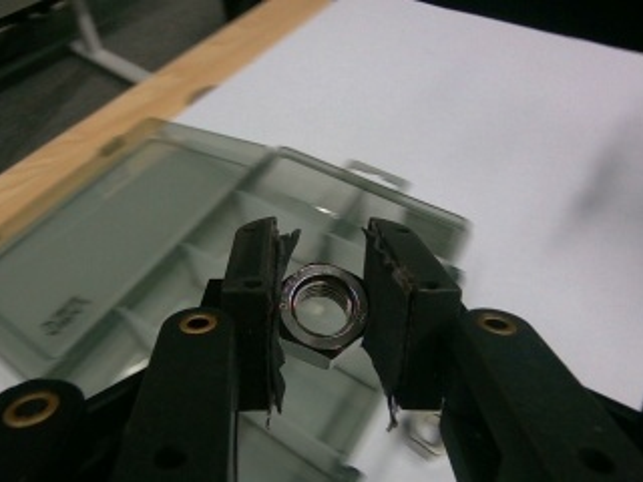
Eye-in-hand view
- Depth estimate for the steel hex nut at (322,304), please. Use m. A rough figure will do. Format: JSON
- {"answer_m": 0.09}
- Depth ordering question: the spot at (525,151) in front of the spot at (175,55) relative to the camera? Format: JSON
- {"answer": true}
- Can you estimate how far the spot at (139,35) is from the spot at (33,246) (m)? A rough figure will do. Format: JSON
- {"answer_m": 1.83}
- At what distance from the camera does the spot at (605,41) appear (m)? A rough figure will do. Format: JSON
- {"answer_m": 0.48}
